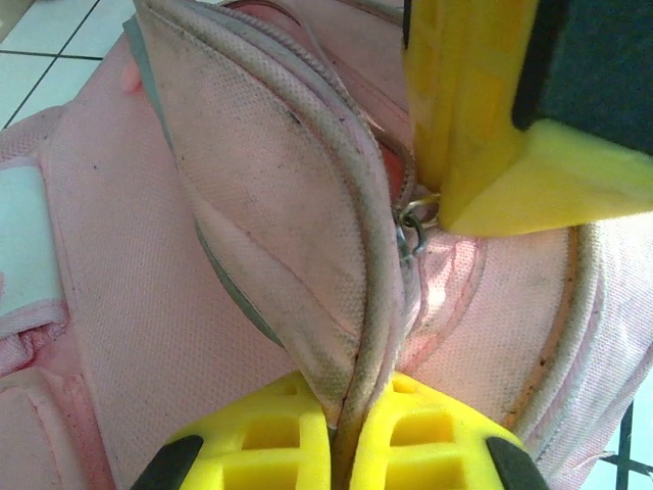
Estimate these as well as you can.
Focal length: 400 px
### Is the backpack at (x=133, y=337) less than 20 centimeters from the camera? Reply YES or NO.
YES.

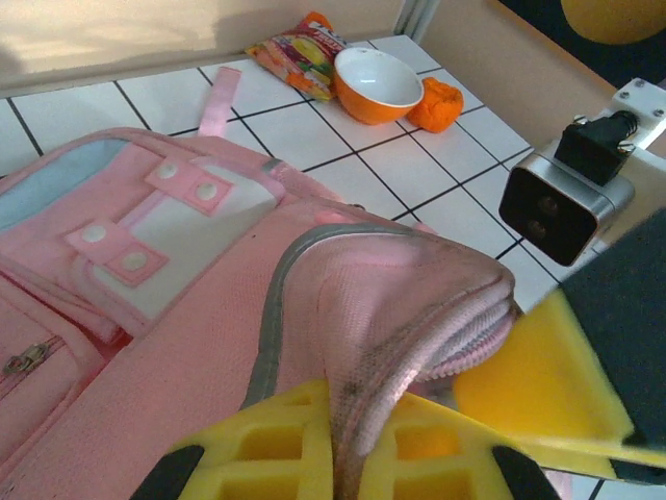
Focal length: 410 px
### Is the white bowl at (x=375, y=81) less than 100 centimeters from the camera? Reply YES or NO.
YES.

